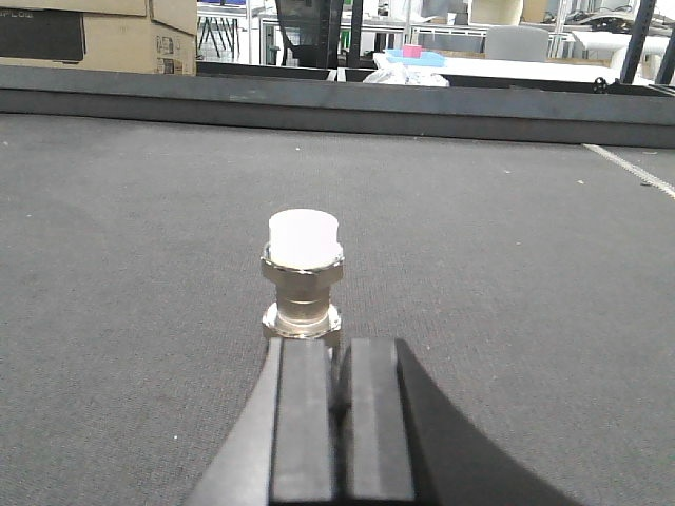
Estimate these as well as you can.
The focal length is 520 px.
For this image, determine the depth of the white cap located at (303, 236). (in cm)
27 cm
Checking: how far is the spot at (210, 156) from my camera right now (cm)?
73 cm
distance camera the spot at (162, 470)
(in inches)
10 in
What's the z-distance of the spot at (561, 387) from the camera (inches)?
13 in
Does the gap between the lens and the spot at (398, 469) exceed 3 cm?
yes
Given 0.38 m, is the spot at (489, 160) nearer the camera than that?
no
